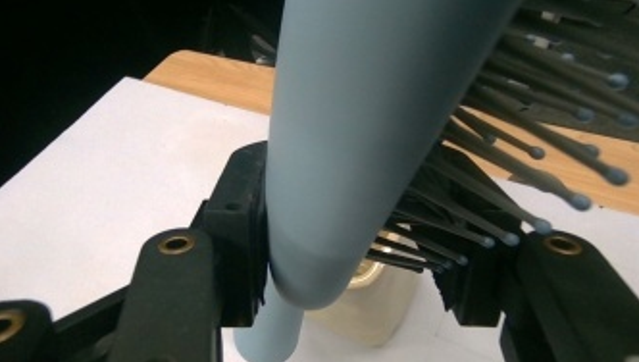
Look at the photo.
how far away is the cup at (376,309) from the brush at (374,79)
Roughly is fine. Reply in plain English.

9 inches

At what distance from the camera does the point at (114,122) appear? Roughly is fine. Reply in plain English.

21 inches or so.

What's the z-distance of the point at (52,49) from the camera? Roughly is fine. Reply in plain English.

I'd estimate 41 inches.

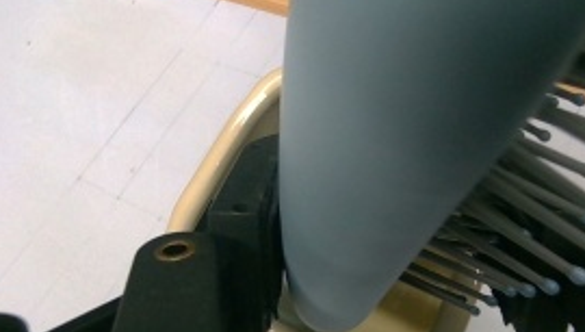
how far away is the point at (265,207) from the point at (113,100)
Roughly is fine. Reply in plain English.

10 inches

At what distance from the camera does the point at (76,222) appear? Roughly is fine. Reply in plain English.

11 inches or so.

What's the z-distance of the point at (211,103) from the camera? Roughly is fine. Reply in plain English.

I'd estimate 11 inches.

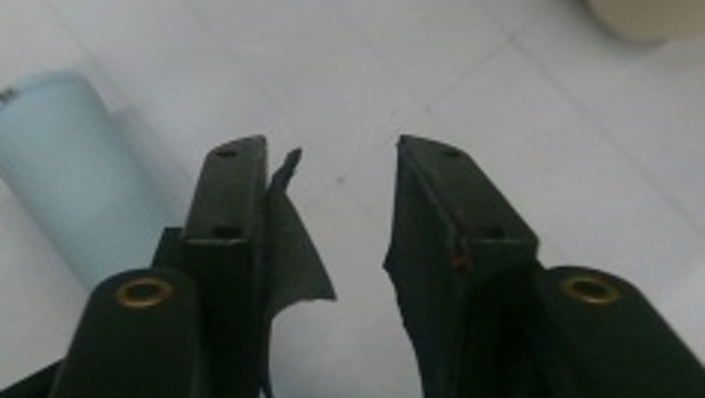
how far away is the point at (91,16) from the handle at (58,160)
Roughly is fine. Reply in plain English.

2 inches

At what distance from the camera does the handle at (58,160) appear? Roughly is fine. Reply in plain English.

6 inches or so.

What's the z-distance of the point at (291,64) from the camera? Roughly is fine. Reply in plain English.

I'd estimate 7 inches.

